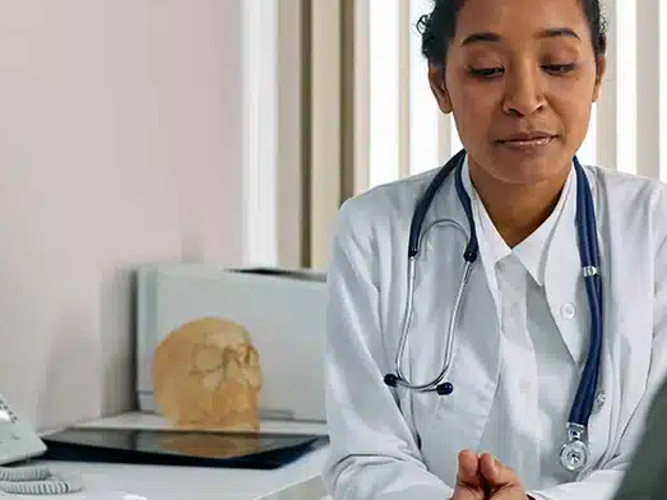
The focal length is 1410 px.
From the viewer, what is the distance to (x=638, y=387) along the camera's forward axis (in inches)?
66.8

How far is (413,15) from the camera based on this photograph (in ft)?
11.2

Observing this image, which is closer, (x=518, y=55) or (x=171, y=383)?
(x=518, y=55)

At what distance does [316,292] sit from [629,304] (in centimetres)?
109

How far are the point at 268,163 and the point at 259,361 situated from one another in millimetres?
877

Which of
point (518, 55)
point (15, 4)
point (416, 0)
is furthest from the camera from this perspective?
point (416, 0)

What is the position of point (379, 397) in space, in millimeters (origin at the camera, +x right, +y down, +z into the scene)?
(54, 174, 1663)

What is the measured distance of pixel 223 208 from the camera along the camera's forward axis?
3.32 m

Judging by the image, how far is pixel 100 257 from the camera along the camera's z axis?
108 inches

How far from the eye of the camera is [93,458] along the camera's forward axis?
2271mm

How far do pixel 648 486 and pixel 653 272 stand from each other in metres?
1.28

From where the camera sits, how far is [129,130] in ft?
9.28

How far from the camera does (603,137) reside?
330cm

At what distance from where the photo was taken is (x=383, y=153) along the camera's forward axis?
3.43 metres

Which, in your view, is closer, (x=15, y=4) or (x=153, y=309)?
(x=15, y=4)

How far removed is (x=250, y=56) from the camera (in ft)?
11.4

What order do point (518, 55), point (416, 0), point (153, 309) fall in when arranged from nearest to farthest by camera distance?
point (518, 55) < point (153, 309) < point (416, 0)

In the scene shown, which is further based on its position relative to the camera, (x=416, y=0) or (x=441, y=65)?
(x=416, y=0)

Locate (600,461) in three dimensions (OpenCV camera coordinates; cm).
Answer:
(32, 25, 170)

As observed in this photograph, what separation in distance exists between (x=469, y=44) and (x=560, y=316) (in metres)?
0.35

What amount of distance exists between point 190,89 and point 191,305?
0.57 meters

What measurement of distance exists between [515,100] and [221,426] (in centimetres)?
109

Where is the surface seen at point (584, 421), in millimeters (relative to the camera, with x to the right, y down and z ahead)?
(296, 202, 1662)
